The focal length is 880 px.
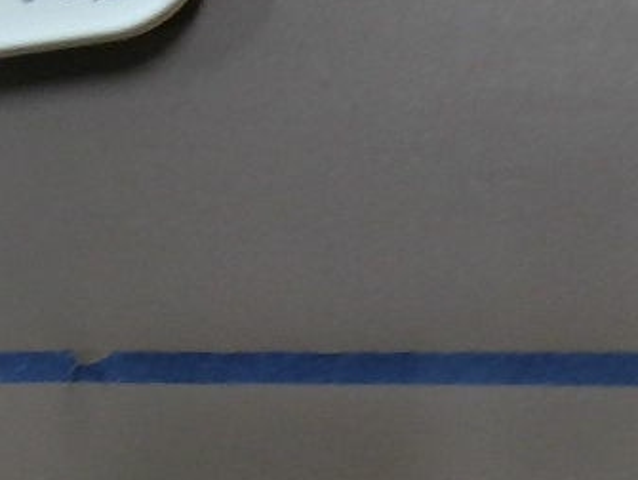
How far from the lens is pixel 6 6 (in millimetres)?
270

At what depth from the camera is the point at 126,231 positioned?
26.7 cm

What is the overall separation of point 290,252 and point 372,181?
0.032 meters

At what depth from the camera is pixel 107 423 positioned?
26.1 centimetres

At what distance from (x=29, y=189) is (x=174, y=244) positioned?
0.049 m

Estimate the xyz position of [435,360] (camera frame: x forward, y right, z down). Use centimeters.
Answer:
(25.6, 3.4, 3.5)

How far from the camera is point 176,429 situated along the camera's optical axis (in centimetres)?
26.0

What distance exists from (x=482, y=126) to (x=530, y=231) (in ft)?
0.110

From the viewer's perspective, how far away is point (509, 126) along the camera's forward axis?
0.261 m

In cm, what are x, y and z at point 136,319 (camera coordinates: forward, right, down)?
(26.4, -5.5, 2.4)

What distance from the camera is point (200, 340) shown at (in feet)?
0.858

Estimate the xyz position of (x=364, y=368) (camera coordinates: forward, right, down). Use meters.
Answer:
(0.257, 0.013, 0.038)

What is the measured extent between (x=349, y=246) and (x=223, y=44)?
7.2cm

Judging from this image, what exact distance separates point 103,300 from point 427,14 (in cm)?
12.9

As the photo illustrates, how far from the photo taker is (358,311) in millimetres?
259

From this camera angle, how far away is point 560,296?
255 mm

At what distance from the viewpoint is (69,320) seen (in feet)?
0.870
